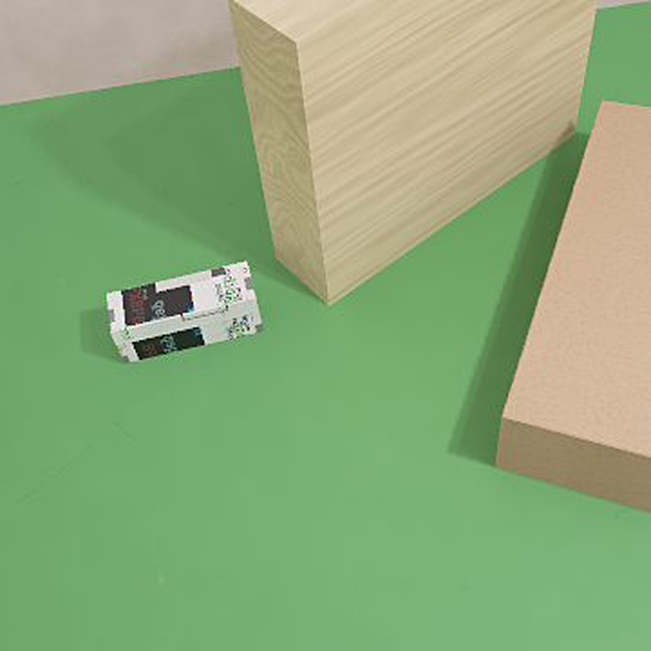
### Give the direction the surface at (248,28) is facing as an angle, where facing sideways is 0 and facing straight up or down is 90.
About 0°.

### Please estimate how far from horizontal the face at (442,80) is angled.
About 90°.

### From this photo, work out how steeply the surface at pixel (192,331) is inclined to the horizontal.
About 90°.

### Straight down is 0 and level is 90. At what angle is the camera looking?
About 37°.

